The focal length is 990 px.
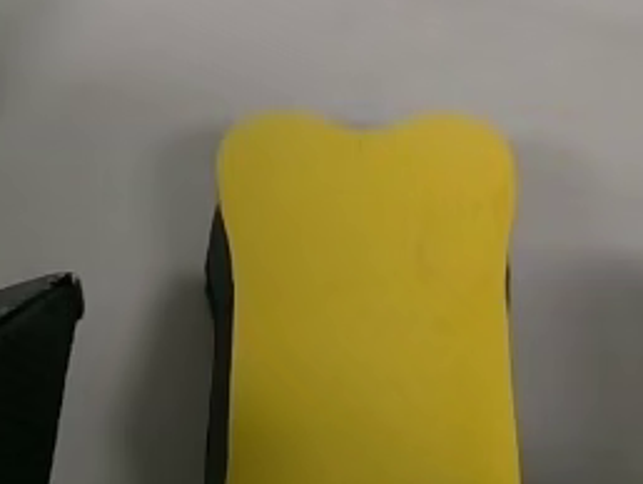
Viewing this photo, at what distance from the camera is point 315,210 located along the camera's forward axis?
0.109m

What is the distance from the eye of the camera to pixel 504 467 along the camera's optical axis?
0.100 meters

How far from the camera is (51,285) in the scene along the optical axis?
91 mm

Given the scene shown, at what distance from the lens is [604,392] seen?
0.119 metres

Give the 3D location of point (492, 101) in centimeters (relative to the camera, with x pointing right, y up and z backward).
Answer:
(2.3, 1.9, -13.5)

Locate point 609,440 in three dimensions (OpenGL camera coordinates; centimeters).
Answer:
(3.4, -2.3, -11.6)

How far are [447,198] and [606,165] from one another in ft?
0.107

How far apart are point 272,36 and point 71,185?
3.4 centimetres

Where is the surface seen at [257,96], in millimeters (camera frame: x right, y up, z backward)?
(-8, 20, -131)

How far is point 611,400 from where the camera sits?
11.8 cm

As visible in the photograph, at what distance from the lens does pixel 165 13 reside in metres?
0.132

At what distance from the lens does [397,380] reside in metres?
0.102

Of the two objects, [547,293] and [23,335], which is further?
[547,293]

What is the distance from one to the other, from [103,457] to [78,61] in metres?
0.052

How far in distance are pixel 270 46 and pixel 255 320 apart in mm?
46

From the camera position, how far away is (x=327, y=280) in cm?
10.6

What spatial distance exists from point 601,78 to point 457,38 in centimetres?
2.1

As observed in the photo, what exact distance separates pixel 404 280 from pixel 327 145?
0.018 m

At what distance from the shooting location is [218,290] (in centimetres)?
11.4

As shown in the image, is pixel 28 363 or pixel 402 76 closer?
pixel 28 363
